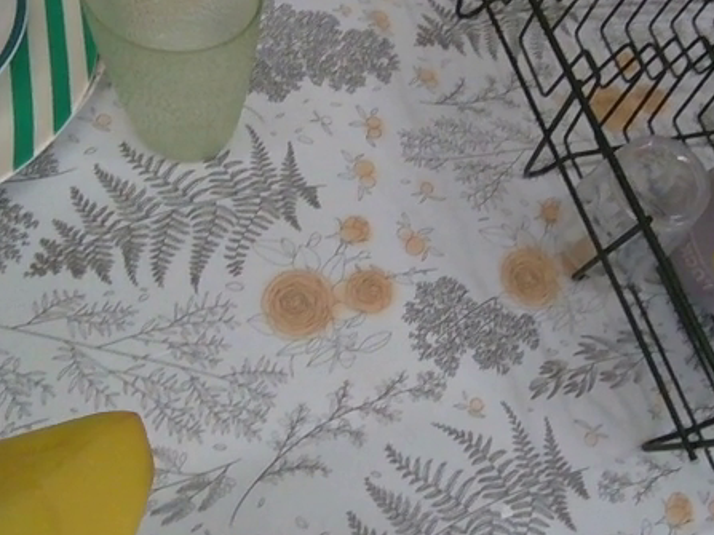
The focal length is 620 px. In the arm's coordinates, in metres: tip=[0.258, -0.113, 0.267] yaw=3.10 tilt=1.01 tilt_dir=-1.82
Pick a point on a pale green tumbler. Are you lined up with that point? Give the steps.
Pale green tumbler: at (174, 34)
Going straight down, the gripper lands at: (300, 526)
Error right in the picture ≈ -0.101 m
Error up in the picture ≈ 0.244 m
Picture right, in the arm's axes = (cos(yaw), sin(yaw)) = (cos(3.10), sin(3.10)) = (-0.999, 0.042)
Picture up, in the arm's axes = (-sin(yaw), cos(yaw)) = (-0.042, -0.999)
Move = error right × picture right + error up × picture up = -0.101 × (-0.999, 0.042) + 0.244 × (-0.042, -0.999) = (0.091, -0.248) m
Goal = tip + move = (0.258, -0.113) + (0.091, -0.248) = (0.349, -0.361) m
Length of the move = √(0.091² + (-0.248)²) = 0.264 m
Lined up (within 0.02 m)? 0.264 ≥ 0.02, so no
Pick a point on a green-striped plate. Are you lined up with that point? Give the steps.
Green-striped plate: at (39, 64)
Going straight down, the gripper lands at: (300, 526)
Error right in the picture ≈ -0.175 m
Error up in the picture ≈ 0.233 m
Picture right, in the arm's axes = (cos(yaw), sin(yaw)) = (cos(3.10), sin(3.10)) = (-0.999, 0.042)
Picture up, in the arm's axes = (-sin(yaw), cos(yaw)) = (-0.042, -0.999)
Move = error right × picture right + error up × picture up = -0.175 × (-0.999, 0.042) + 0.233 × (-0.042, -0.999) = (0.165, -0.240) m
Goal = tip + move = (0.258, -0.113) + (0.165, -0.240) = (0.423, -0.353) m
Length of the move = √(0.165² + (-0.240)²) = 0.291 m
Lined up (within 0.02 m)? 0.291 ≥ 0.02, so no
